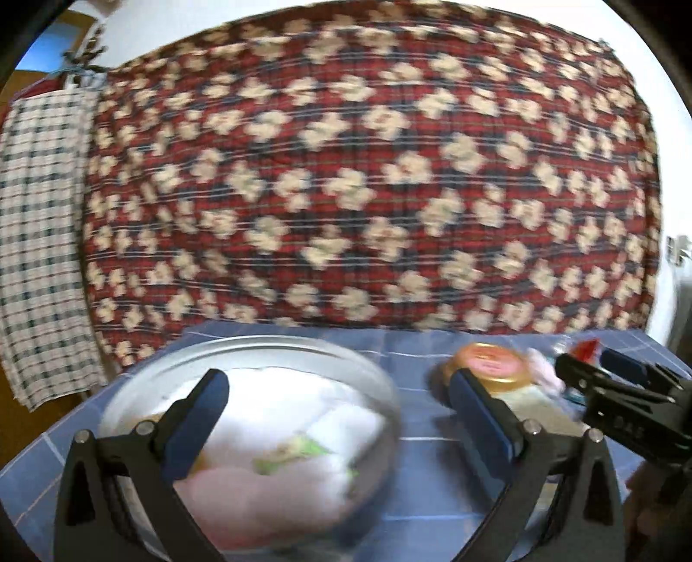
Query: What distance is the spot at <264, 270> from the camera at?
Result: 47.6 centimetres
Query: The spot at <512, 363> — depth?
Result: 25.8 centimetres
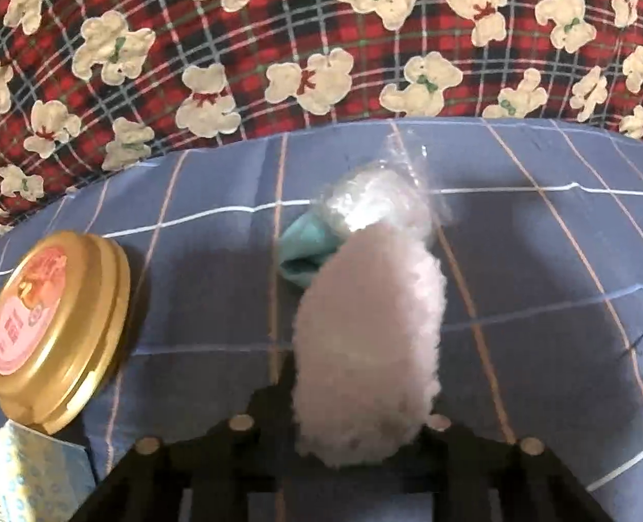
Query: What distance is the spot at <270, 235> from the camera at?
Result: 17.7 centimetres
Query: The spot at <192, 35> — depth?
Result: 17.5 centimetres
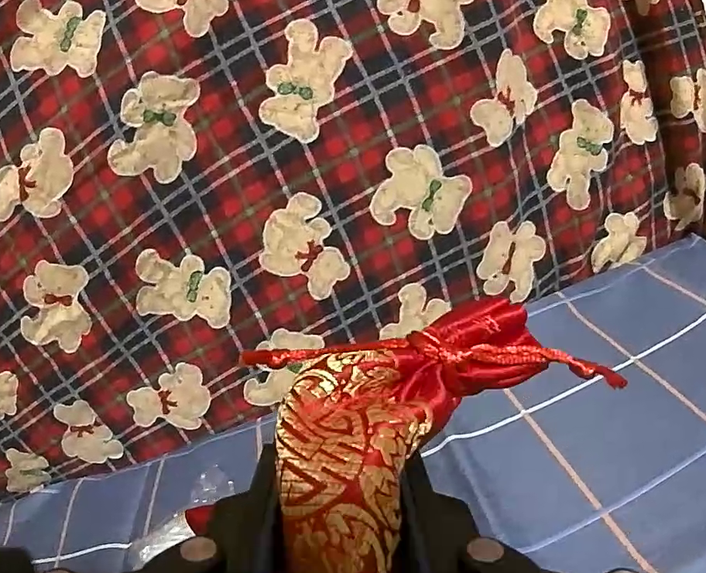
Query: What distance is the spot at <221, 124> from the camera at?
Result: 29.7 centimetres
Query: The spot at <409, 421> — depth?
Result: 10.0 centimetres
